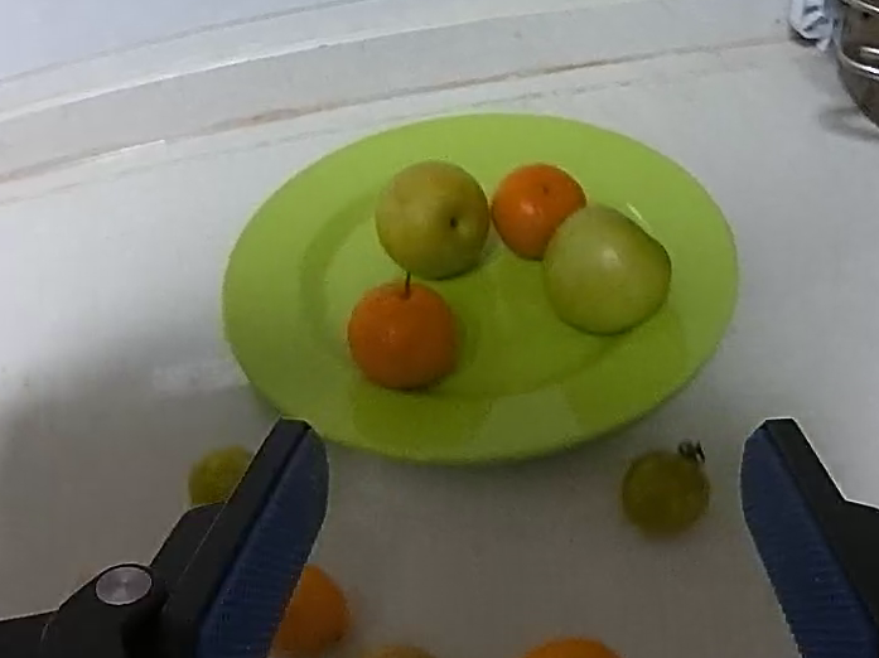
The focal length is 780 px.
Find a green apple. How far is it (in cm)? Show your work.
Location: (603, 266)
Opposite edges: (554, 233), (650, 315)
Span in the image = √((650 - 554)² + (315 - 233)²) = 126 px
True span ≈ 4.8 cm
Depth = focal length × true span / span in the image = 780 × 4.8 / 126 = 29.7 cm
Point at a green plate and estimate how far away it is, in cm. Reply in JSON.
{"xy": [534, 386], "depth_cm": 28.7}
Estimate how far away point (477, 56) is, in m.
0.486
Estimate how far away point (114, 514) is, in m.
0.246
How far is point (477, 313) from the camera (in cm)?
32.3
